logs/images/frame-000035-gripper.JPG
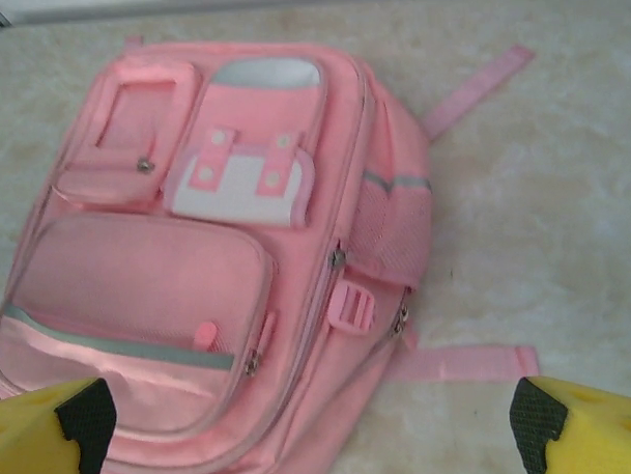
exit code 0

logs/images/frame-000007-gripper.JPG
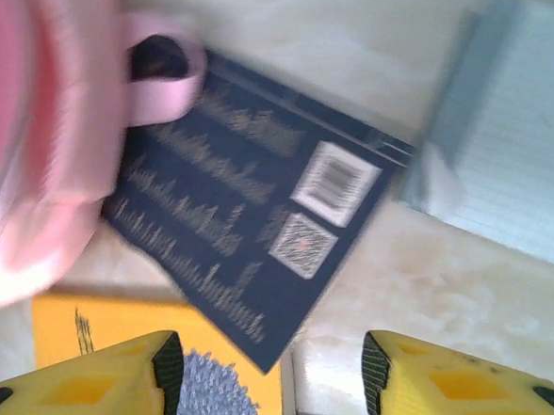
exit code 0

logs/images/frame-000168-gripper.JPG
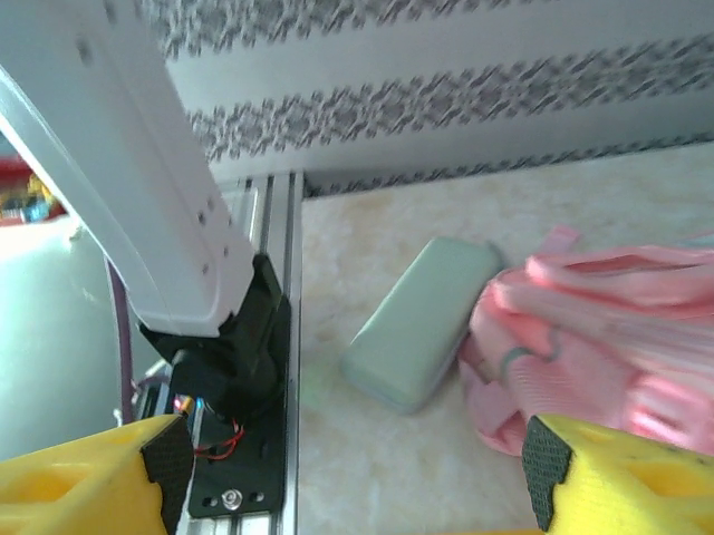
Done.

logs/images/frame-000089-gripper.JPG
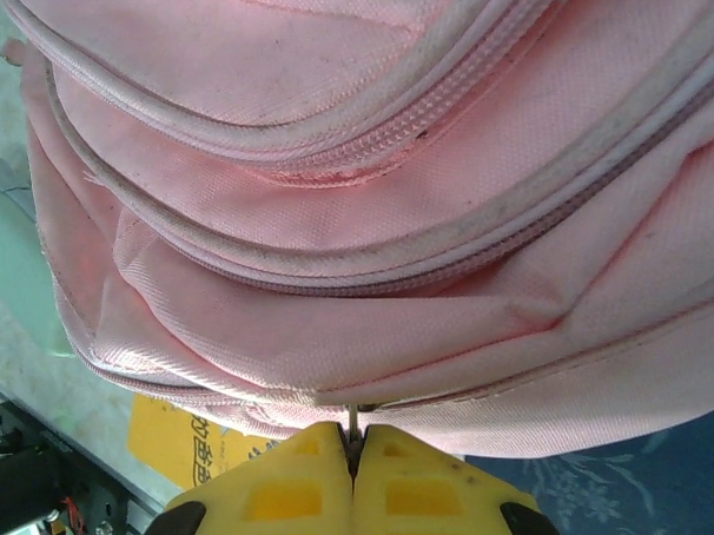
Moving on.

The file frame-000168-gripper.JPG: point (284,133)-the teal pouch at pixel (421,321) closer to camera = The teal pouch at pixel (421,321)
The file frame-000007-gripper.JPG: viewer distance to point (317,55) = 196 millimetres
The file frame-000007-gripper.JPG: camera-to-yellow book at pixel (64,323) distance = 265 millimetres
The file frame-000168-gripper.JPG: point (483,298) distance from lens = 350 millimetres
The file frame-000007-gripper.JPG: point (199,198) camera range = 218 millimetres
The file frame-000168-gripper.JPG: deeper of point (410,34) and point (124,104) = Point (410,34)
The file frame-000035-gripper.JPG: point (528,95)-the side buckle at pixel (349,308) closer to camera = The side buckle at pixel (349,308)
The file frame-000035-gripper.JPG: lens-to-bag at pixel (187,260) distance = 298 millimetres
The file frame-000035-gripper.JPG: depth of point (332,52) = 373 millimetres
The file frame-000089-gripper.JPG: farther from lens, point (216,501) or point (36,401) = Point (36,401)
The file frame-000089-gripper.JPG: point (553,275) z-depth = 124 millimetres
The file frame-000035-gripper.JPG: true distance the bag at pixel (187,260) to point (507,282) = 264 millimetres
